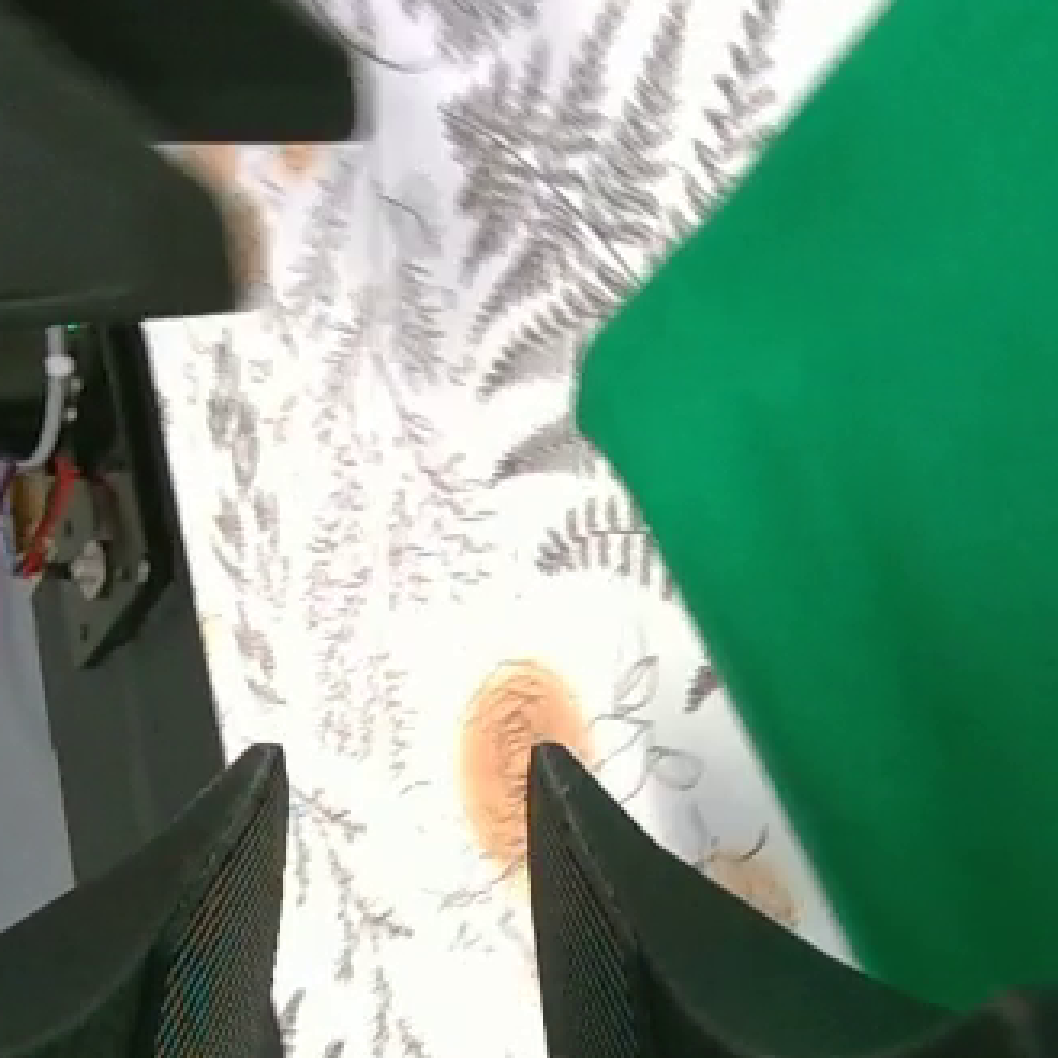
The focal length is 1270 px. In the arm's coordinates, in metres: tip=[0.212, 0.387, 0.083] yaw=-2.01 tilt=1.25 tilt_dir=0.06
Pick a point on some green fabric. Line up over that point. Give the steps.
Green fabric: at (1017, 429)
Where the gripper would land: (736, 764)
Error right in the image: about 0.046 m
Error up in the image: about 0.038 m
Image right, in the arm's axes = (cos(yaw), sin(yaw)) = (cos(-2.01), sin(-2.01)) = (-0.425, -0.905)
Image up, in the arm's axes = (-sin(yaw), cos(yaw)) = (0.905, -0.425)
Move = error right * image right + error up * image up = 0.046 * (-0.425, -0.905) + 0.038 * (0.905, -0.425) = (0.015, -0.058) m
New position = tip + move = (0.212, 0.387) + (0.015, -0.058) = (0.227, 0.329) m
Length of the move = sqrt(0.015^2 + (-0.058)^2) = 0.060 m
Lined up before the move (within 0.02 m)? 0.060 >= 0.02, so no
